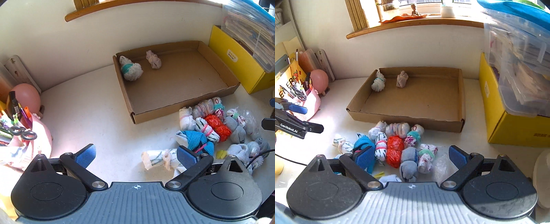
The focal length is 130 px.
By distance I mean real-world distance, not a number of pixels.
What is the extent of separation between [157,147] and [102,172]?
130 millimetres

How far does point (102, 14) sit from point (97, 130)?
319mm

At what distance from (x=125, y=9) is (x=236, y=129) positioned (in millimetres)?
423

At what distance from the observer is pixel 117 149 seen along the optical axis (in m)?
0.267

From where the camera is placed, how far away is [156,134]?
275 mm

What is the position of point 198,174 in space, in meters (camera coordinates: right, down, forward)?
(0.038, 0.035, 0.070)

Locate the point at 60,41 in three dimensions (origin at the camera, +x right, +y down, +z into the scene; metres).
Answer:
(-0.239, -0.231, 0.281)

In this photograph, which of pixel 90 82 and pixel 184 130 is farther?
pixel 90 82

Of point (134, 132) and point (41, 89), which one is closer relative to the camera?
point (134, 132)

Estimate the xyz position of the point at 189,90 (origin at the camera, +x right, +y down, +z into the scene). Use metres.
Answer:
(0.135, -0.076, 0.321)

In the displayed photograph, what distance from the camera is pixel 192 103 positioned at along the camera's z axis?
0.275 m

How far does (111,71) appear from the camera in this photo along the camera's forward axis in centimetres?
37.7

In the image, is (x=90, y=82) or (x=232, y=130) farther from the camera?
(x=90, y=82)

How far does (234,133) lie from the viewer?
22.9 cm

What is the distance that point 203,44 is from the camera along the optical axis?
0.345 m

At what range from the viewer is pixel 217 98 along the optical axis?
27.4 centimetres

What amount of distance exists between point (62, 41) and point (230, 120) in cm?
50.0

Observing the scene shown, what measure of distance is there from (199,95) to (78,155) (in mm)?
317

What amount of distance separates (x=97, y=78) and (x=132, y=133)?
0.699 feet

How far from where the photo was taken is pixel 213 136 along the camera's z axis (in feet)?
0.738

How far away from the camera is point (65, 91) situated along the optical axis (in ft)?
1.172
